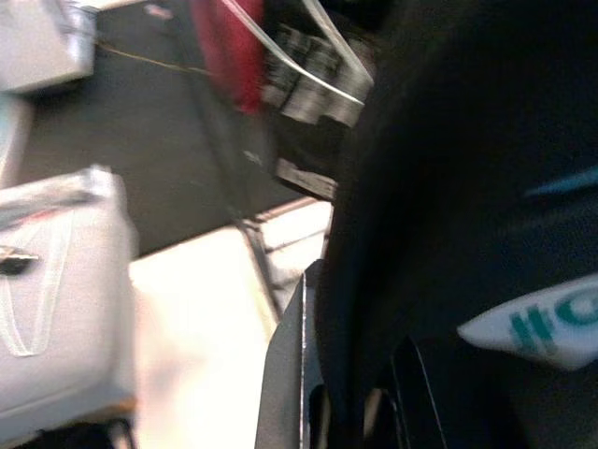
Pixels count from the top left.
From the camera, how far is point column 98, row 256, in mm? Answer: about 704 mm
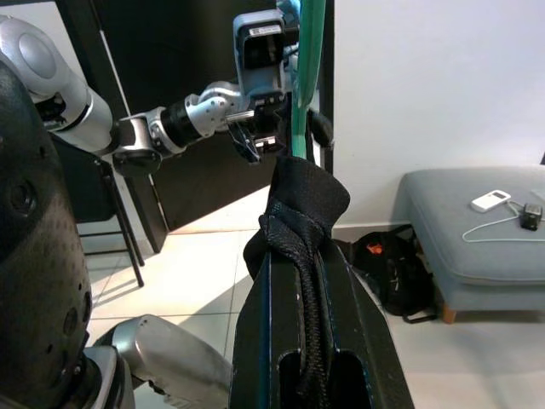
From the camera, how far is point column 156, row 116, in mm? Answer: about 448 mm
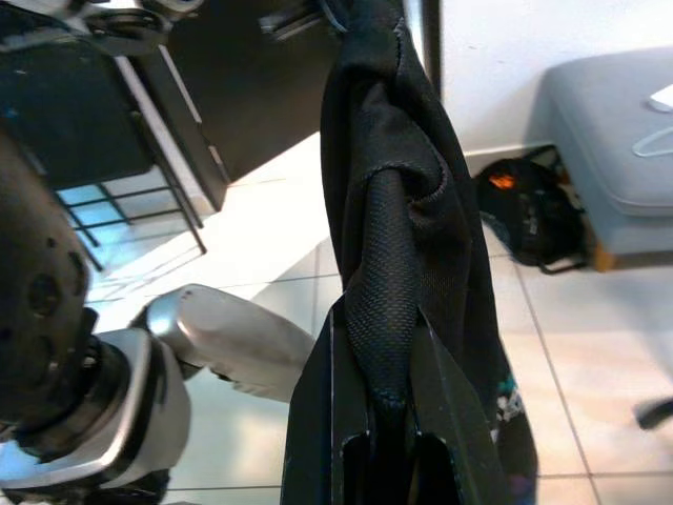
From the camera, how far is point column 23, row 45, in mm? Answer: about 868 mm
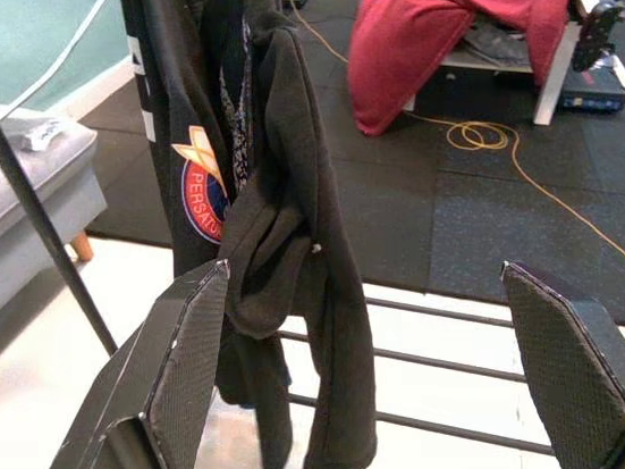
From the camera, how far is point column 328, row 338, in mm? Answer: about 318 mm
